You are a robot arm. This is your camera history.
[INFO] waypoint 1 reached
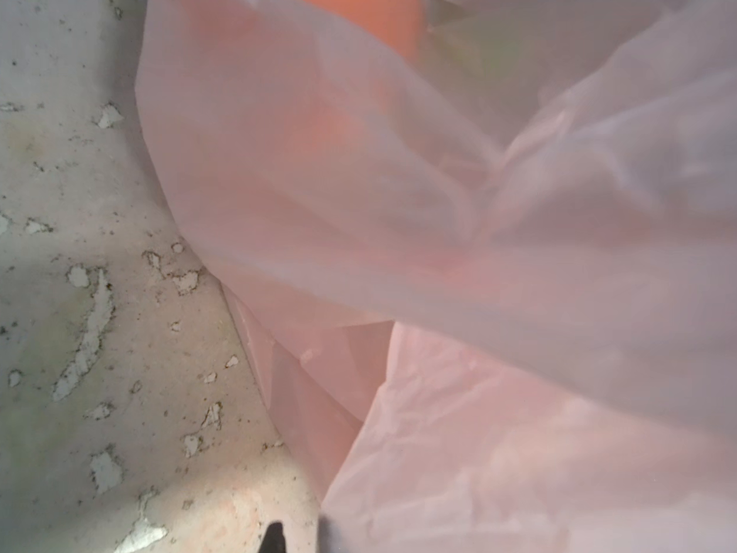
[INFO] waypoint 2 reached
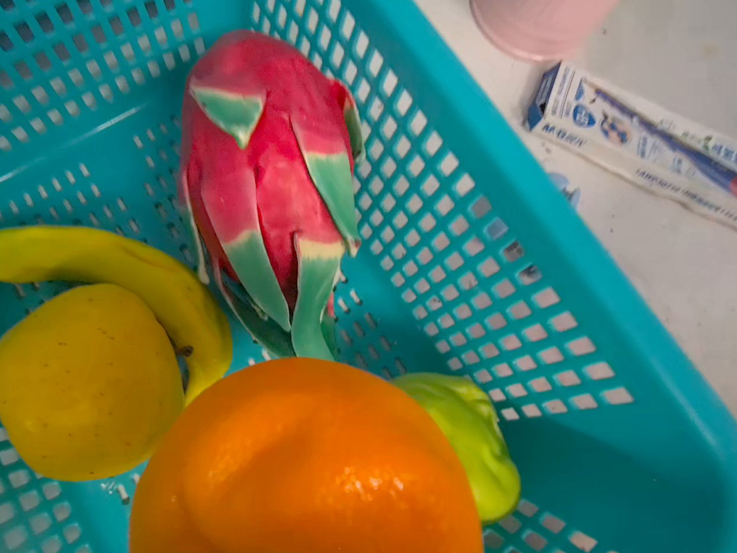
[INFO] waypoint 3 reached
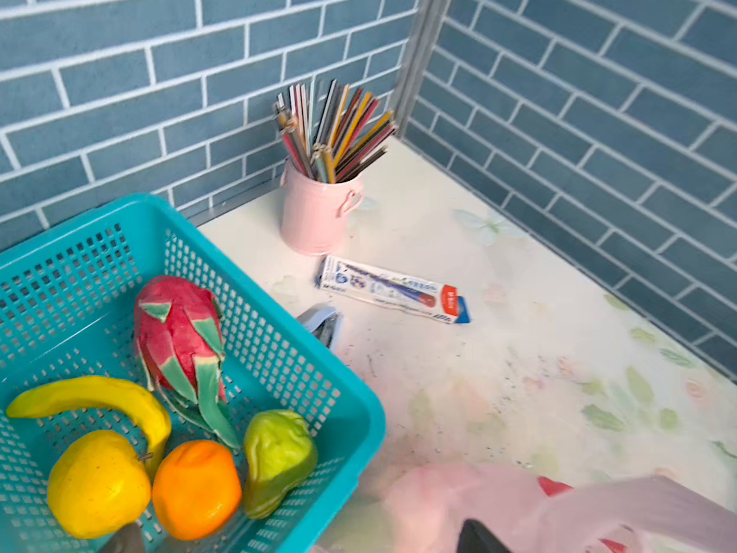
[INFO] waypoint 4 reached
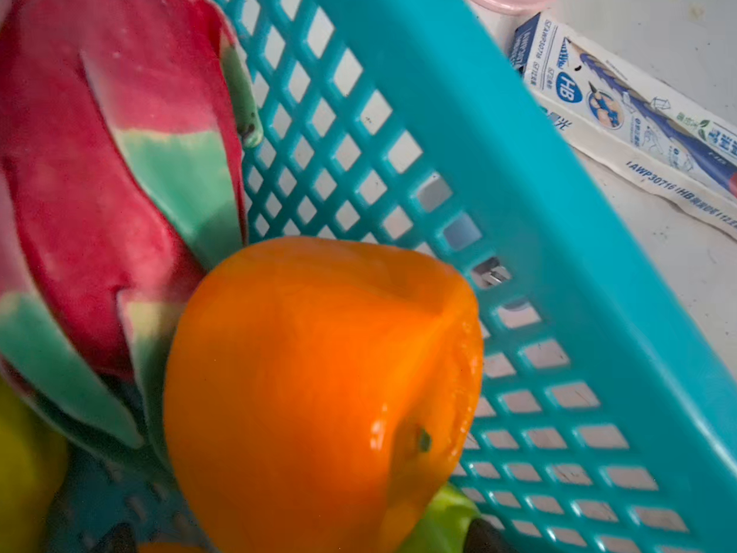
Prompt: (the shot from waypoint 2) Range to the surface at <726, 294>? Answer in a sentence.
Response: The camera is separated from the surface at <726, 294> by 30.7 cm.

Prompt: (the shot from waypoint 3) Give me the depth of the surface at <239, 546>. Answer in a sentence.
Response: The surface at <239, 546> appears at a camera distance of 31.5 cm.

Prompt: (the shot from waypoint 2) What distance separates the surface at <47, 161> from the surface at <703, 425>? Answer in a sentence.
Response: From the surface at <47, 161> to the surface at <703, 425> it is 32.6 cm.

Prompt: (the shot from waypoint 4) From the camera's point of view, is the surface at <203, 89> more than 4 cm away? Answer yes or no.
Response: yes

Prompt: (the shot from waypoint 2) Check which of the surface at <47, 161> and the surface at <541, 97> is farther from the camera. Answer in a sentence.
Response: Between the surface at <47, 161> and the surface at <541, 97>, the object deeper in the scene is the surface at <541, 97>.

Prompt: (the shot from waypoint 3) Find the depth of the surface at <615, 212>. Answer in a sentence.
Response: Looking through the camera, the surface at <615, 212> is about 68.4 cm away.

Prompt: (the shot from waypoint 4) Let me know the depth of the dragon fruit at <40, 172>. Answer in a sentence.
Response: The depth of the dragon fruit at <40, 172> is 6.4 cm.

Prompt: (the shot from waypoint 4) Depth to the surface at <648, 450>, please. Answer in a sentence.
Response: The distance from the camera to the surface at <648, 450> is 8.7 cm.

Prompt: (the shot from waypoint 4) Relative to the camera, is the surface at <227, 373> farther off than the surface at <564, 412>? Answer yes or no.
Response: no

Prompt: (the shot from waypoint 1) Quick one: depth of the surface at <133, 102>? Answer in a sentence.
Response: The surface at <133, 102> lies at roughly 12.9 cm from the camera.

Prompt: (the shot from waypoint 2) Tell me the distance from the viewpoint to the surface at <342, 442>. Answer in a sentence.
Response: Measured from the camera, the surface at <342, 442> is 6.6 cm away.

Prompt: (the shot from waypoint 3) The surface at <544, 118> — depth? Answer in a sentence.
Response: From the lens, the surface at <544, 118> is about 68.9 cm away.

